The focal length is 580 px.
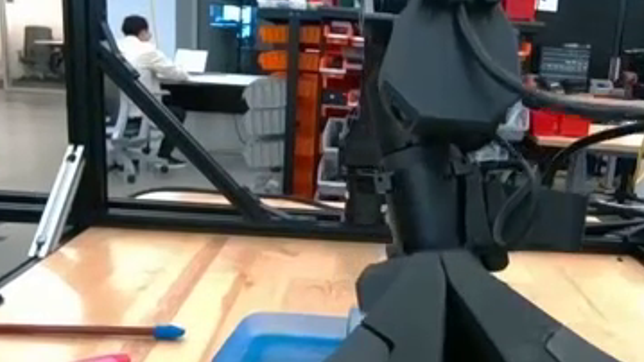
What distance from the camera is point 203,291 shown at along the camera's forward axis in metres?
0.601

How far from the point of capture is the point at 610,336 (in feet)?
1.742

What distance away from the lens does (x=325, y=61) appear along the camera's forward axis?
2.455 meters

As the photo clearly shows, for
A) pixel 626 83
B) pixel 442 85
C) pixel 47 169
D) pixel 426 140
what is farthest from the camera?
pixel 626 83

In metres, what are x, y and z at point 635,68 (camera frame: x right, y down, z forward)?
(2.162, -0.773, 3.838)

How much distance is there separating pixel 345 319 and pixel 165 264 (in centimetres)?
23.5

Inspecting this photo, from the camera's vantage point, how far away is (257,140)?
8.998ft

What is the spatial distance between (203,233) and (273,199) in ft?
0.440

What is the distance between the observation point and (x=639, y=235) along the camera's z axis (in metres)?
0.736

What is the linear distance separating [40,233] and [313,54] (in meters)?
1.929

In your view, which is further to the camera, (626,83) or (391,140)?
(626,83)

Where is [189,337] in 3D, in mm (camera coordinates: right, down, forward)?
(-111, 133, 513)

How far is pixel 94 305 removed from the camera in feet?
1.850

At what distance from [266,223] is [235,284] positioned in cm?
15.4

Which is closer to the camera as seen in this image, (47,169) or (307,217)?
(307,217)

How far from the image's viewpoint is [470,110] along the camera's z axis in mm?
258

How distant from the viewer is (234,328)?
0.495m

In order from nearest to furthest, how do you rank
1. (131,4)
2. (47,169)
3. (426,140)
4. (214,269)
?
(426,140) → (214,269) → (47,169) → (131,4)

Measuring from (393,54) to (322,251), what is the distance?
0.482m

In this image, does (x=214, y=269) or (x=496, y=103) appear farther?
(x=214, y=269)

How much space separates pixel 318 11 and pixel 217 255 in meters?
1.910

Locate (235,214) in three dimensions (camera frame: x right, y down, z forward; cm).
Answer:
(-11.1, 4.3, 79.2)

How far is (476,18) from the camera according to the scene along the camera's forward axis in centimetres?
25.9
